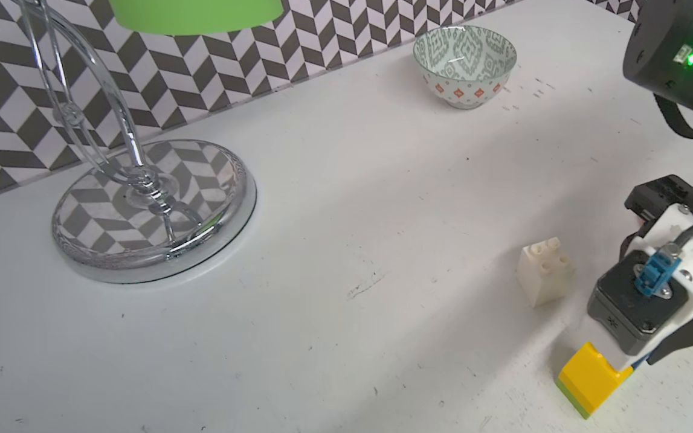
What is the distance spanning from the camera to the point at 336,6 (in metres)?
0.50

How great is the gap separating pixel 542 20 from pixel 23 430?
682 mm

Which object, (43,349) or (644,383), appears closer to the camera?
(644,383)

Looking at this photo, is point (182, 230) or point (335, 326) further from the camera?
point (182, 230)

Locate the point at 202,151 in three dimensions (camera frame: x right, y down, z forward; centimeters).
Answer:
(-11.8, -5.3, 41.3)

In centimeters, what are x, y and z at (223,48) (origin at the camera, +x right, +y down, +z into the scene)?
(-11.7, -16.4, 47.5)

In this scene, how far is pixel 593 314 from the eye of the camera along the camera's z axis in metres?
0.17

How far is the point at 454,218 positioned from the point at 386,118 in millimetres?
152

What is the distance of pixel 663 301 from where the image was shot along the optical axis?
0.498ft

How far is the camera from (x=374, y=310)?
0.31 m

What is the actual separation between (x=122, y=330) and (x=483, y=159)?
322mm

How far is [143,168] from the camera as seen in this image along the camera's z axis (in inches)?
14.80

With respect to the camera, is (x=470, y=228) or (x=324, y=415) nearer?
(x=324, y=415)

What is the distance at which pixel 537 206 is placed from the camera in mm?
351

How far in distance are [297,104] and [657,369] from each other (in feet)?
1.38

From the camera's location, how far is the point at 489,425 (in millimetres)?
249

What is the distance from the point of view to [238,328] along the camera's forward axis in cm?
32.6

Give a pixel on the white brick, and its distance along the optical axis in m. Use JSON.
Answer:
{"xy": [545, 272], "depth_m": 0.269}
